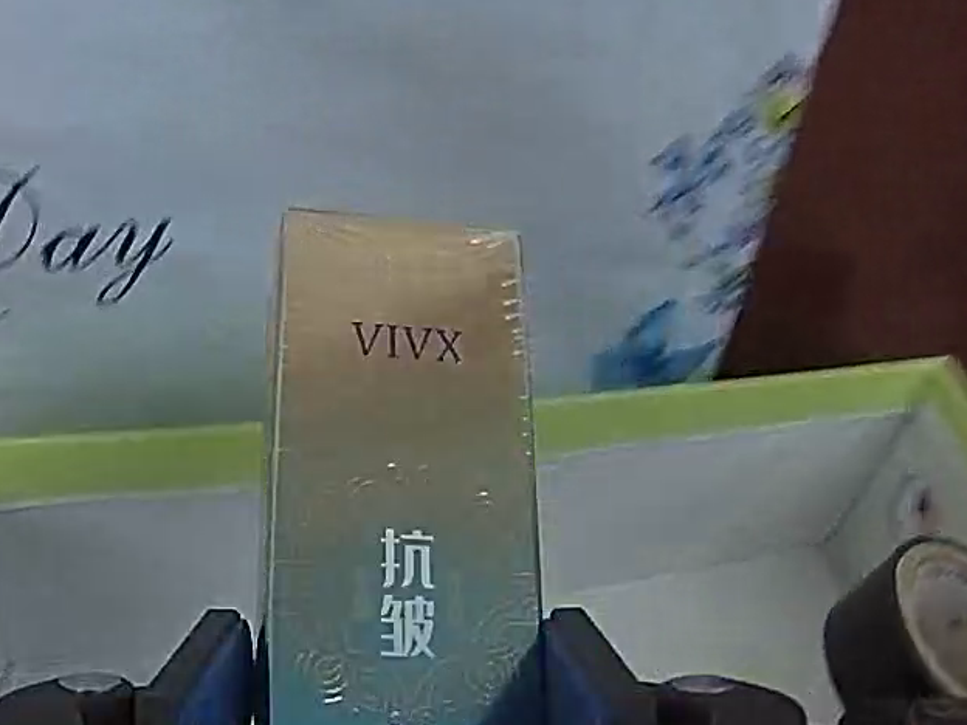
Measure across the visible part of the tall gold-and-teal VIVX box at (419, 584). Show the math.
Actual size ~ 3.4 cm
Endpoints: (265, 584), (540, 584)
Apparent size = 540 - 265 = 275 px
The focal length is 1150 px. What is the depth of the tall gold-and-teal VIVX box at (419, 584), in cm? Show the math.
Distance from the camera = focal length * actual size / apparent size = 1150 * 3.4 / 275 = 14.2 cm
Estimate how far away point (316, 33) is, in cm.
22.4
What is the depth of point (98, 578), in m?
0.27
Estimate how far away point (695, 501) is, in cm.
31.3
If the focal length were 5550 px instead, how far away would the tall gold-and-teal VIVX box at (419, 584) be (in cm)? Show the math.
Distance from the camera = focal length * actual size / apparent size = 5550 * 3.4 / 275 = 68.6 cm
